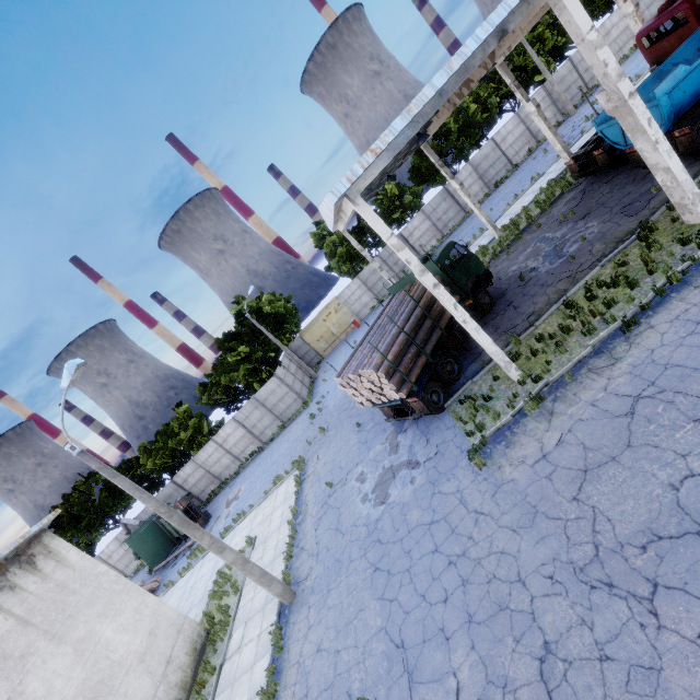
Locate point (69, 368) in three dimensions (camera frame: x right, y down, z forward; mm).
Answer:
(-7684, 494, 9586)

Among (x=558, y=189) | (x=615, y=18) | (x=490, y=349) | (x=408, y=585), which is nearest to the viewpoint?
(x=408, y=585)

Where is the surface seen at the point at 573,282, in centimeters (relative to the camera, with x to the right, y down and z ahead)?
(841, -253, 1316)

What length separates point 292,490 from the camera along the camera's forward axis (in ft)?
63.0

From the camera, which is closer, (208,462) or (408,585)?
(408,585)

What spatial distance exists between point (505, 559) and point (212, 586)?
16.4m

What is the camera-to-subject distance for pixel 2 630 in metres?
10.6

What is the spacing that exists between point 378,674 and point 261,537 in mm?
11354

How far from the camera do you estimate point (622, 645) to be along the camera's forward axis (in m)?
5.38

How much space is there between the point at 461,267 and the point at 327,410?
13490 millimetres

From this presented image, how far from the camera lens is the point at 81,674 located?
11156 mm

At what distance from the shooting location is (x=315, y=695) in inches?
349

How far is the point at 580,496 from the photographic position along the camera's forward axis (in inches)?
293

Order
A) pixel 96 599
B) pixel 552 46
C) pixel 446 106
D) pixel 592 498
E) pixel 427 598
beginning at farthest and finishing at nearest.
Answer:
1. pixel 552 46
2. pixel 446 106
3. pixel 96 599
4. pixel 427 598
5. pixel 592 498

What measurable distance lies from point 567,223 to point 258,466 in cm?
2579

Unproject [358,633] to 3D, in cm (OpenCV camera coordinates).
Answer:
(22, 748, 922)

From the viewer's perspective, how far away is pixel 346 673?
866cm

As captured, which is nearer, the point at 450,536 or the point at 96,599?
the point at 450,536

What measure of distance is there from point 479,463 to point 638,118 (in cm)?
1035

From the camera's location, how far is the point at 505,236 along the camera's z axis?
21.4m

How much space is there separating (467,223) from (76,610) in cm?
3578

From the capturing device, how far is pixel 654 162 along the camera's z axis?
1007 cm

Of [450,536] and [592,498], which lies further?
[450,536]
